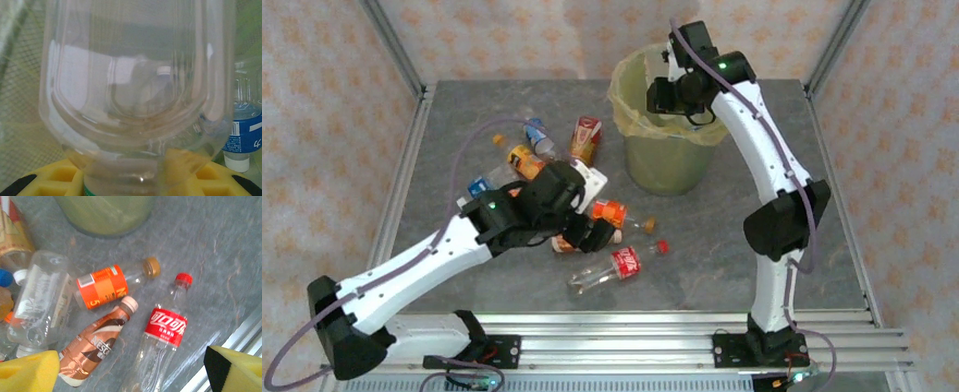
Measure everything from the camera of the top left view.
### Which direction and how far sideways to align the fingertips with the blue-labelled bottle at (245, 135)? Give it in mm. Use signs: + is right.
+134

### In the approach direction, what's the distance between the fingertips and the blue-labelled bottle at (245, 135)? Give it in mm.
81

